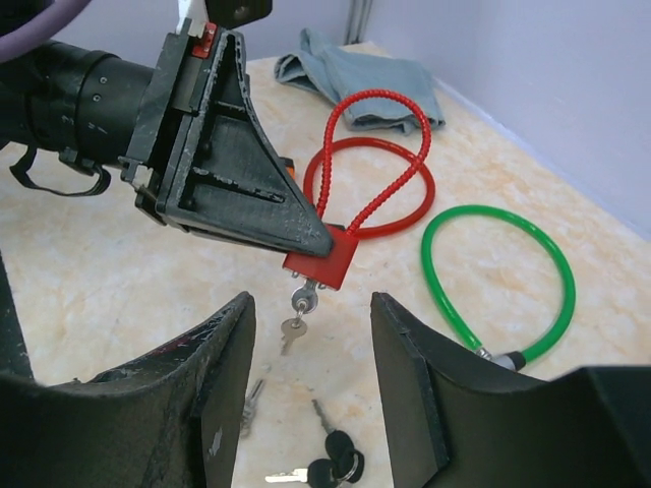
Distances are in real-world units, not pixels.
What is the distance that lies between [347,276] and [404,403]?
1.108 feet

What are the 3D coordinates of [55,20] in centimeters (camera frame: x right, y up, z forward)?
(-11.1, 9.3, 16.2)

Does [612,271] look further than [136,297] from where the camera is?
Yes

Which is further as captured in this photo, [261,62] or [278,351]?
[261,62]

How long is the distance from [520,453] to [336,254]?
0.548 ft

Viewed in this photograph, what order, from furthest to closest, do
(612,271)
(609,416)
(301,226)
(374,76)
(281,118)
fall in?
(374,76) → (281,118) → (612,271) → (301,226) → (609,416)

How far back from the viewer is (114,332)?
35.2 cm

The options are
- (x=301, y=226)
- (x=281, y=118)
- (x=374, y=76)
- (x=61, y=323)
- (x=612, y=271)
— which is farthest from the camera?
(x=374, y=76)

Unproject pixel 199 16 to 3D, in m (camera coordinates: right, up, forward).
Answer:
(-0.062, 0.114, 0.196)

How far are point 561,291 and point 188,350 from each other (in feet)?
1.586

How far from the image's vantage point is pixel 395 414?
0.104 m

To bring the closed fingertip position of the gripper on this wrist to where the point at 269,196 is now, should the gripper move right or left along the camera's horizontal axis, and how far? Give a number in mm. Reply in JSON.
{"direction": "left", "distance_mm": 25}

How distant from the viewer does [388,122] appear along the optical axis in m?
0.610

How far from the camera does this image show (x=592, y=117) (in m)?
0.554

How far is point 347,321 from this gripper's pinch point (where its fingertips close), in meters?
0.252

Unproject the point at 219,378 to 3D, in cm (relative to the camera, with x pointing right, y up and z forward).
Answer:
(-2.5, -3.1, 9.3)

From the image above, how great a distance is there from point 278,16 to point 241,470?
752 mm

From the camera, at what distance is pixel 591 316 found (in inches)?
17.50

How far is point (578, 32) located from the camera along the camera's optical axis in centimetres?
53.3

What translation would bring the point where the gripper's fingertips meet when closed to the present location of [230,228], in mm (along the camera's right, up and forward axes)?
(-42, 29, 45)

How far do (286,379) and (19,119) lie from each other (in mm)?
263

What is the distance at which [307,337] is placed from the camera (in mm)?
377

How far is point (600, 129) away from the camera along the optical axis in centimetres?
55.1

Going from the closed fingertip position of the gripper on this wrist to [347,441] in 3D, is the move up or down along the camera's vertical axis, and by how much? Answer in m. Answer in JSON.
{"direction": "down", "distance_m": 0.135}

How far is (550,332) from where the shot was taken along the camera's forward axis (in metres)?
0.410

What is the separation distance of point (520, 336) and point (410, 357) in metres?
0.381

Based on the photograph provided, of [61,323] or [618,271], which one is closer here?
[61,323]
